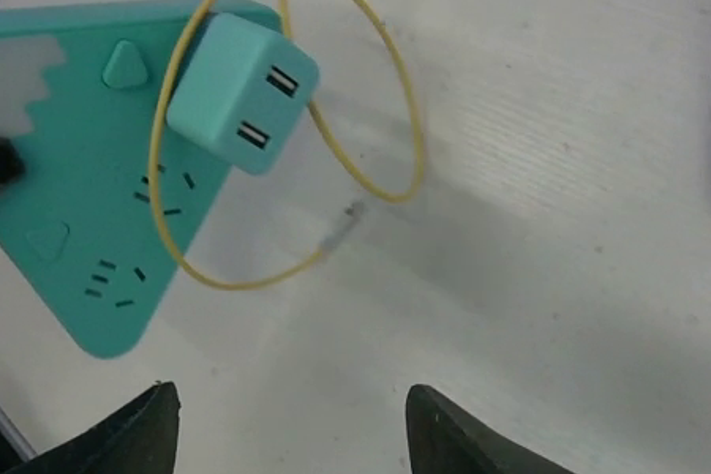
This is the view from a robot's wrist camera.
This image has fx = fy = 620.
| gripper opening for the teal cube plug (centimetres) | 4.0 |
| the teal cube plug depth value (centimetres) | 18.0 |
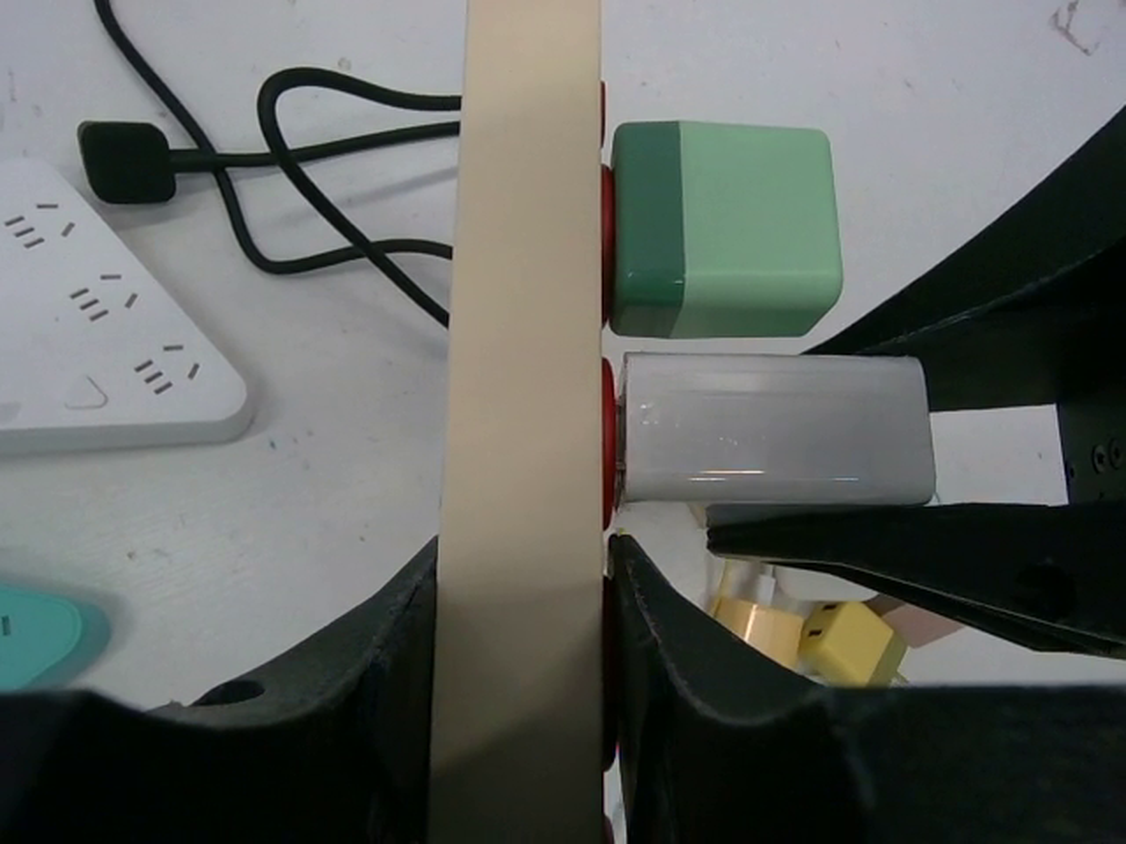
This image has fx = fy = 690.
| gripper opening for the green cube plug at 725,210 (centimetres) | 4.4 |
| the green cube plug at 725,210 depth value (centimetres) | 13.3 |
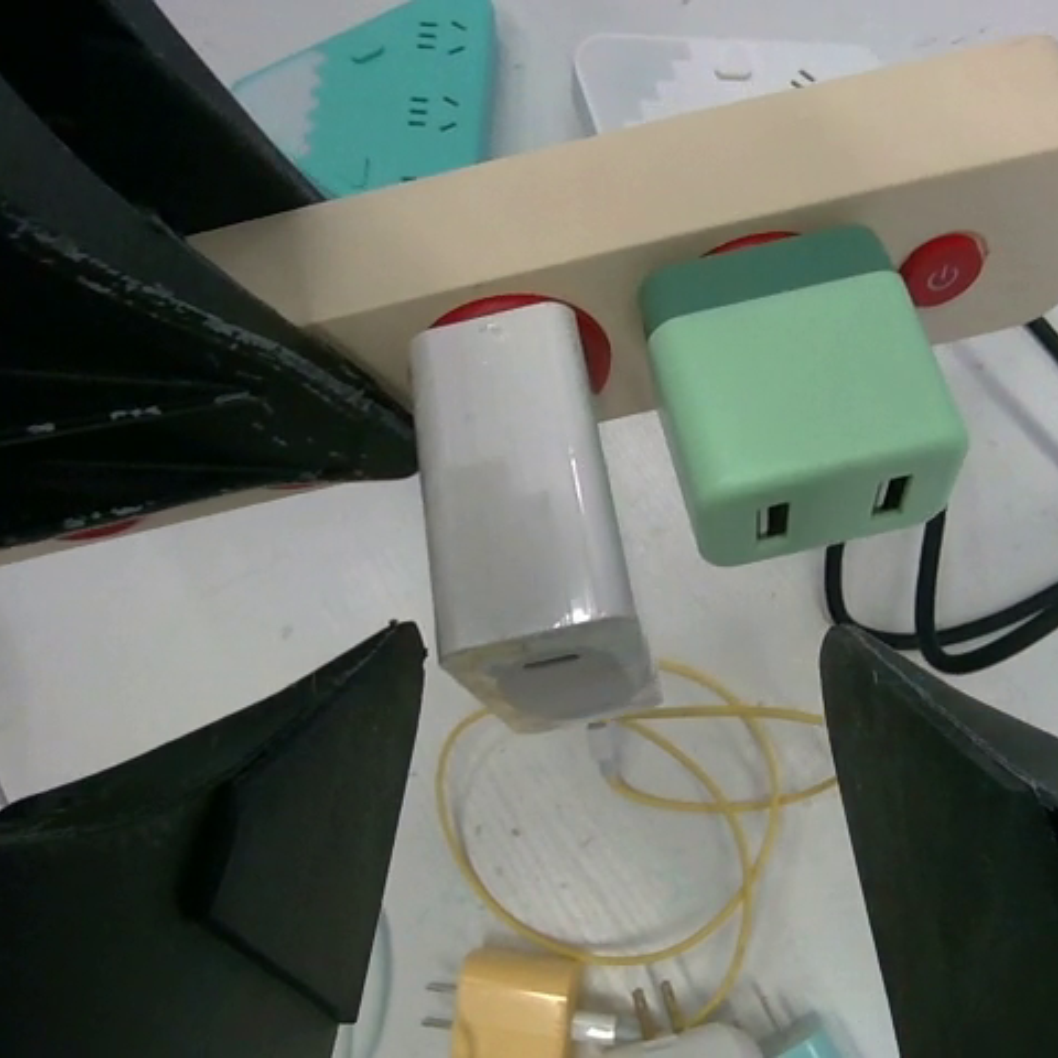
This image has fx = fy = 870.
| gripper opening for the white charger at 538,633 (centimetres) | 2.6 |
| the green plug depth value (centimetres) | 12.0 |
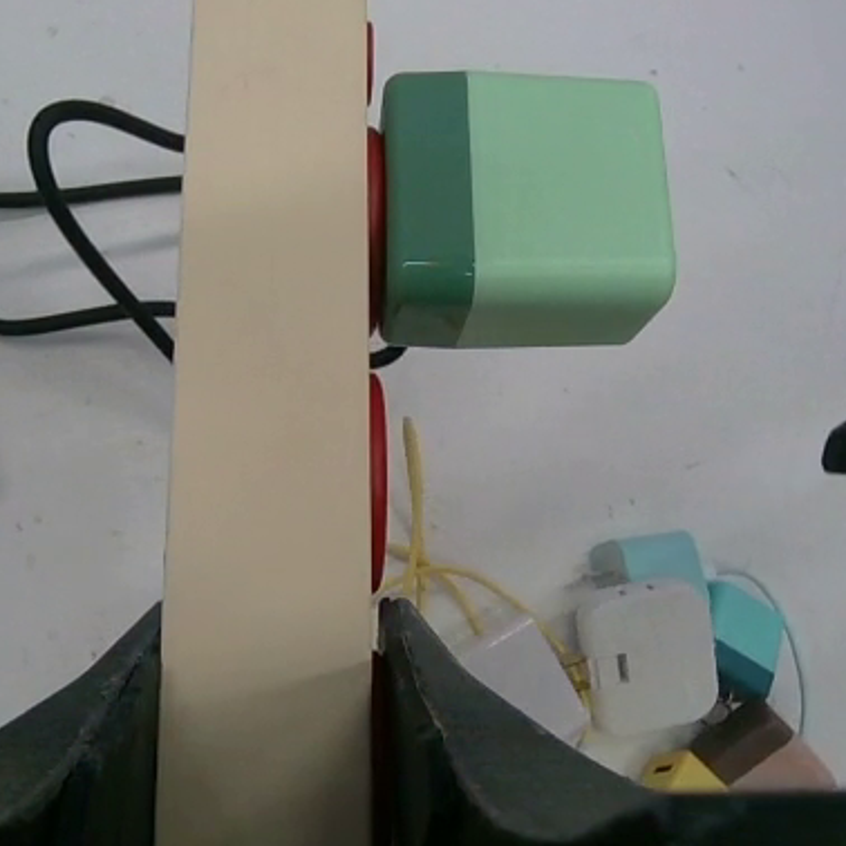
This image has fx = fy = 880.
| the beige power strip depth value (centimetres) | 10.9 |
